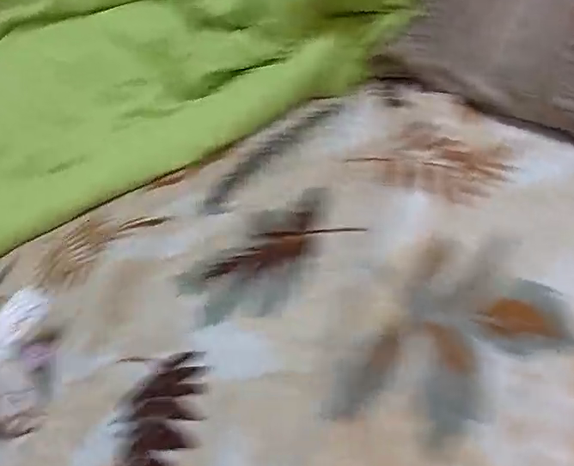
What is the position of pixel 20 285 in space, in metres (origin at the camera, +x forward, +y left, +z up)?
(0.511, 0.283, -0.046)

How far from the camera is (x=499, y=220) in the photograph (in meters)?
0.36

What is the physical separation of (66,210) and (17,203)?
0.258ft

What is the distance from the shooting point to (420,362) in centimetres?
27.4

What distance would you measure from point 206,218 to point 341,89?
28.3cm

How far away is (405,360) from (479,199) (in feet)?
0.56

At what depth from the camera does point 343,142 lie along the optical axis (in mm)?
539

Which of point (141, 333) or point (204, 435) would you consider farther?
point (141, 333)

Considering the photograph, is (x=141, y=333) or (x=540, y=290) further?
(x=141, y=333)

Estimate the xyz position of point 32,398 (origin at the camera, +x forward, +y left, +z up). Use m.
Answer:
(0.318, 0.175, -0.109)

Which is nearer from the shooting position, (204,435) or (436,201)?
(204,435)

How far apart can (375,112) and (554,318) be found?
14.03 inches

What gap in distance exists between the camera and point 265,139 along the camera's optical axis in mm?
613

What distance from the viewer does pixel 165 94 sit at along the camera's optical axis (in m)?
0.70

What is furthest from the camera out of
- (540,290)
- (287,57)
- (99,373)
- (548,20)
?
(287,57)

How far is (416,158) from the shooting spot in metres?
0.44

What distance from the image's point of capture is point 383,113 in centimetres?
56.7

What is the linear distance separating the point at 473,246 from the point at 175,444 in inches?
9.14

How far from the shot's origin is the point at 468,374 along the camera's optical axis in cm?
25.8

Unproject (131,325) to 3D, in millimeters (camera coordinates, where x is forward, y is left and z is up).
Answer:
(385, 119, -69)

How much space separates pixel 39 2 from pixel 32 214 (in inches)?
14.99

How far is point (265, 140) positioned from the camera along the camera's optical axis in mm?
612

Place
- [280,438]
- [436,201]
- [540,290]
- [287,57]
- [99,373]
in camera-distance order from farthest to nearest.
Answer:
1. [287,57]
2. [436,201]
3. [99,373]
4. [540,290]
5. [280,438]
